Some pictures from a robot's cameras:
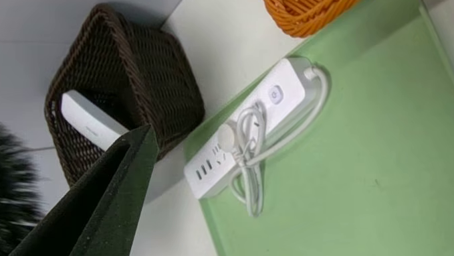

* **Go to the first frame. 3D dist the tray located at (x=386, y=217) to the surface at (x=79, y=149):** 0.526m
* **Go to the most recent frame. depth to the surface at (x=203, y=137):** 0.583m
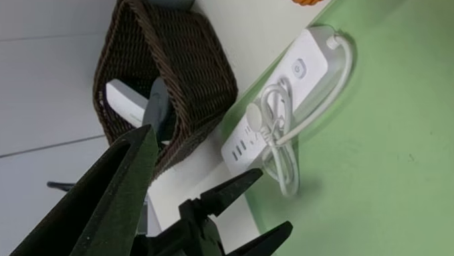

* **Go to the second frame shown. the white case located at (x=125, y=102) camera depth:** 0.691m
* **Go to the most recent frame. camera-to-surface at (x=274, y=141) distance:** 0.450m
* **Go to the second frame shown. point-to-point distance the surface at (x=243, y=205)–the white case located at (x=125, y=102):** 0.243m
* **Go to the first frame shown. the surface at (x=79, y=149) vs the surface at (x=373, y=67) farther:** The surface at (x=79, y=149)
